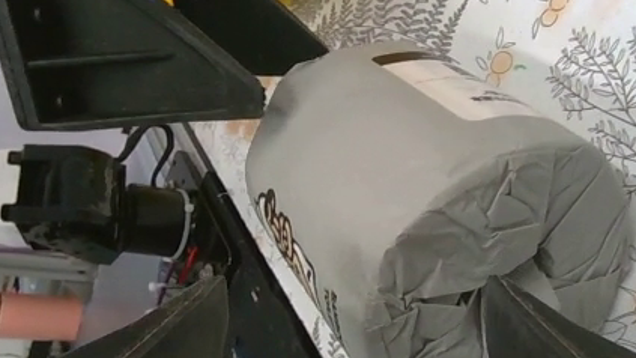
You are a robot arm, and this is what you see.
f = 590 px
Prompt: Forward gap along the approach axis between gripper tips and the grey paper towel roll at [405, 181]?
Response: 31mm

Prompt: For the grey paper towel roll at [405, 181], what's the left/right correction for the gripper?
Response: 14mm right

